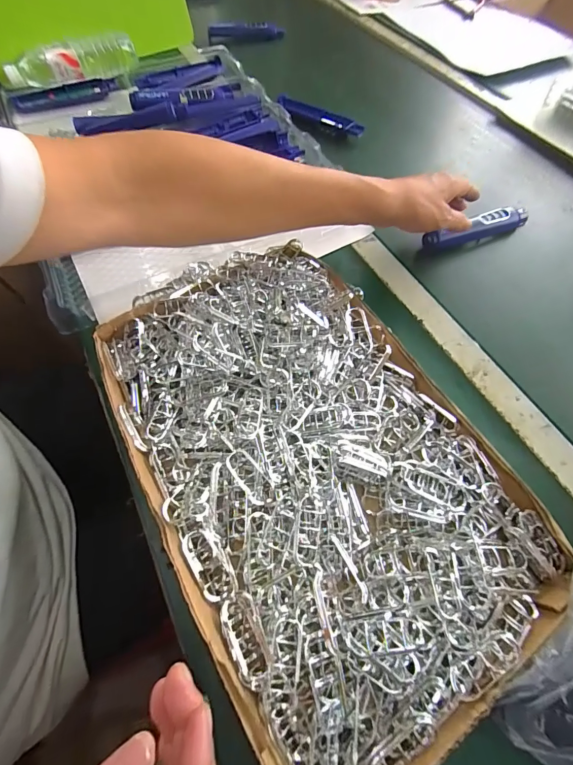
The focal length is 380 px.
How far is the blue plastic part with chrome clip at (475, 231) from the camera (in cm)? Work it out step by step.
Endpoints: (421, 245), (527, 213)
Physical size ≈ 15.6 cm
Apparent size = √((527 - 421)² + (245 - 213)²) = 111 px
Depth = focal length · physical size / apparent size = 380 · 15.6 / 111 = 53.4 cm
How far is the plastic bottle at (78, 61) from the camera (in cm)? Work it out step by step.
Endpoints: (2, 73), (135, 49)
Physical size ≈ 25.0 cm
Apparent size = √((135 - 2)² + (73 - 49)²) = 135 px
Depth = focal length · physical size / apparent size = 380 · 25.0 / 135 = 70.4 cm
